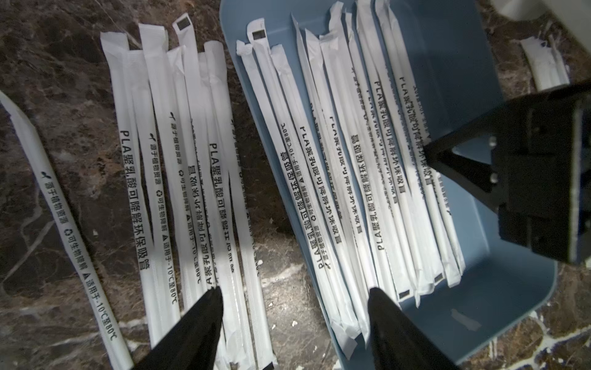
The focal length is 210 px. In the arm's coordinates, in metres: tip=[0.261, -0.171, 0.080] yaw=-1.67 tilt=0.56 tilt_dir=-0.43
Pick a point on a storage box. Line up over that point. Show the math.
Storage box: pixel (509, 278)
Spot straight below the gripper: (273, 254)
Offset right in the picture ≈ 0.202 m
Offset up in the picture ≈ -0.025 m
Picture right, in the arm's axes = (cos(yaw), sin(yaw)) = (cos(-1.67), sin(-1.67)) = (-0.099, -0.995)
Picture up, in the arm's axes = (-sin(yaw), cos(yaw)) = (0.995, -0.099)
Move = offset right * picture right + offset up * picture up = 0.202 * (-0.099, -0.995) + (-0.025) * (0.995, -0.099) = (-0.045, -0.199) m
Goal = tip + move = (0.261, -0.171) + (-0.045, -0.199) = (0.216, -0.370) m
Length of the move = sqrt((-0.045)^2 + (-0.199)^2) = 0.204 m
Lined up already (within 0.02 m)? 0.204 >= 0.02, so no
